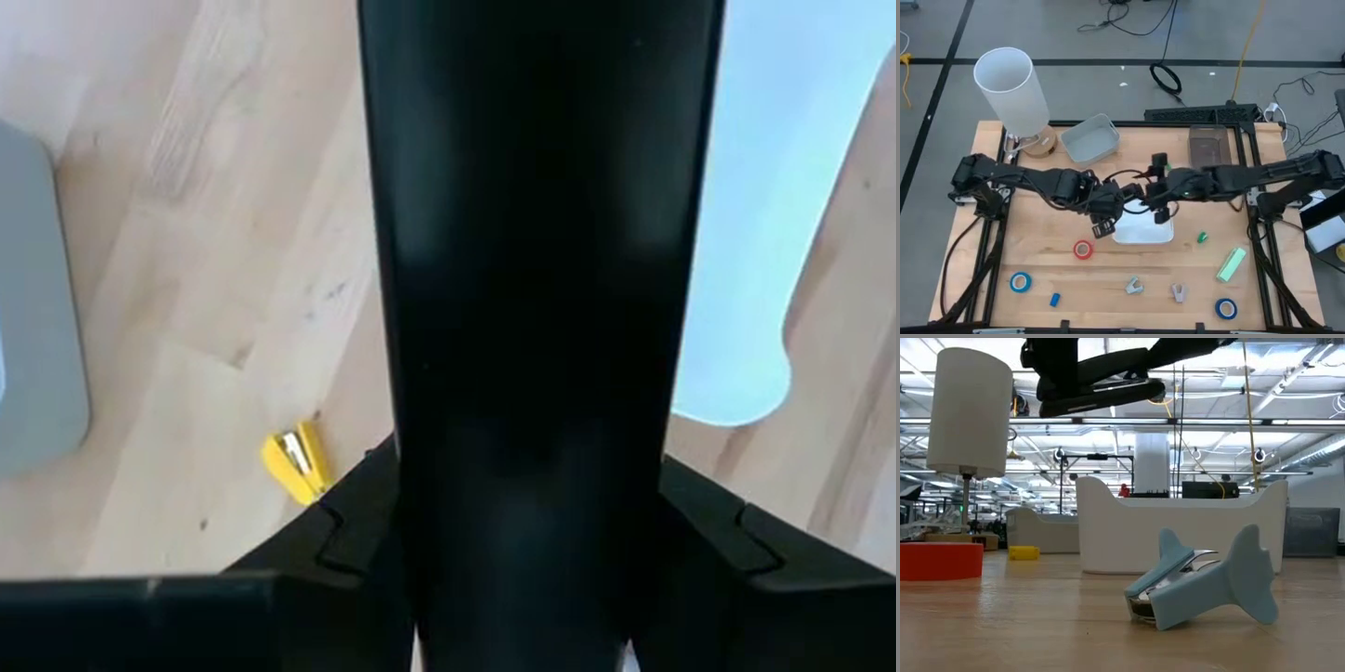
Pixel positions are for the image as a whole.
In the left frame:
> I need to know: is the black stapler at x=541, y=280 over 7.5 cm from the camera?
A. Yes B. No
B
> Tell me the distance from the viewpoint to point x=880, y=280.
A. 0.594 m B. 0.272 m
B
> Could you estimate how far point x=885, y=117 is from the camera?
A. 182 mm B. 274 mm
B
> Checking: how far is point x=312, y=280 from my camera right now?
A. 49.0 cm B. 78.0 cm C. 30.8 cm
C
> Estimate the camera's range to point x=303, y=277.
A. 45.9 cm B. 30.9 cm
B
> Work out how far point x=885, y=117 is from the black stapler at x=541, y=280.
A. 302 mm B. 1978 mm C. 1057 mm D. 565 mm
A
